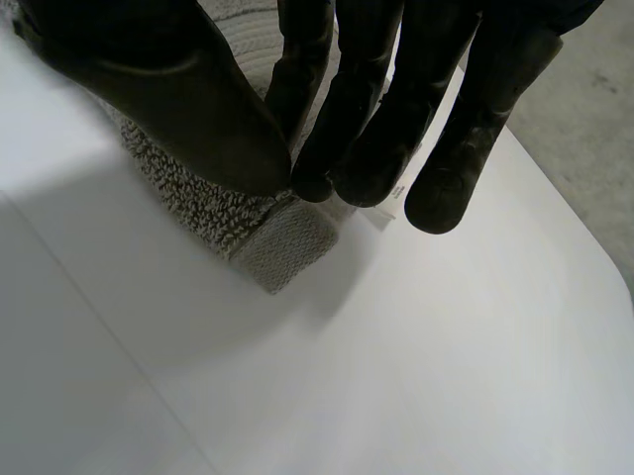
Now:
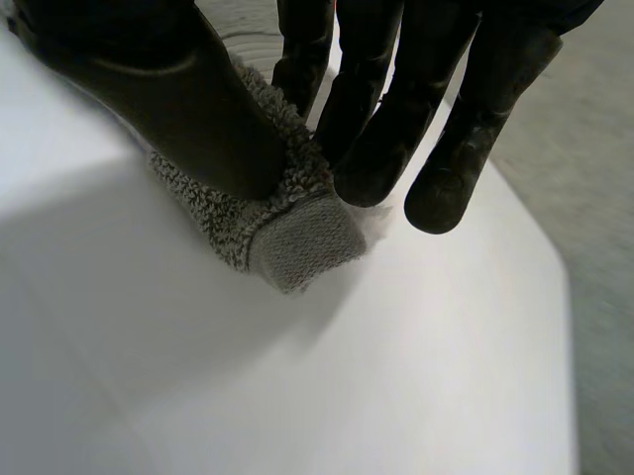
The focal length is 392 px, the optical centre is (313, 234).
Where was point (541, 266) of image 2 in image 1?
[605, 291]
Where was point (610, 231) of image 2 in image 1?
out of view
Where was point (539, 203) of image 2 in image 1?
[599, 220]
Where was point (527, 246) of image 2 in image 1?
[591, 271]
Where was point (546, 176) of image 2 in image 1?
[608, 193]
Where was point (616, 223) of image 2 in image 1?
out of view
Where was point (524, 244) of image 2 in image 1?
[588, 270]
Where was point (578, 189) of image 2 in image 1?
out of view
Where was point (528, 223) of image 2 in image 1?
[588, 242]
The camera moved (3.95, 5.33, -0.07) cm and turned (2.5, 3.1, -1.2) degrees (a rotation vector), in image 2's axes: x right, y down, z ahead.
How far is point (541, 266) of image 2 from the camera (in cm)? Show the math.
In image 1: (605, 291)
Lens distortion: small
Corrected for the turn = (605, 291) rotated by (-2.5, -3.1, 1.2) degrees = (574, 312)
Parallax in y = 312 − 266 = 46 px
Pixels from centre = 312 − 234 = 78 px
Depth = (focal length × move down − pixels from centre × move ahead) / parallax = (392 × 5.33 − 78 × (-0.07)) / 46 = (2089.36 − (-5.46)) / 46 = 2094.82 / 46 = 45.5 cm
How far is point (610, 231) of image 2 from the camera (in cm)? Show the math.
In image 1: out of view, so can't triangulate
Depth ≈ 49.5 cm
